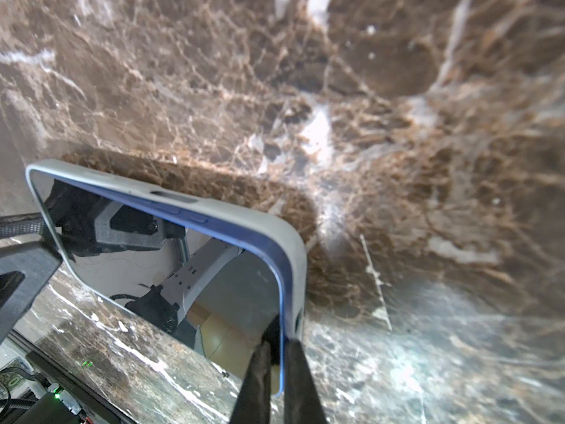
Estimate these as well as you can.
Along the approach axis only, how far from the fingertips to the phone (cm)? Format: JSON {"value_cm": 2.1}
Could you tell me how far to the left or right the phone is from the fingers (cm)? Format: JSON Positive means left. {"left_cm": 2.9}
Homework: given the wrist camera view, must the robot's hand move up or down to point directly at the phone? Format: JSON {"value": "up"}
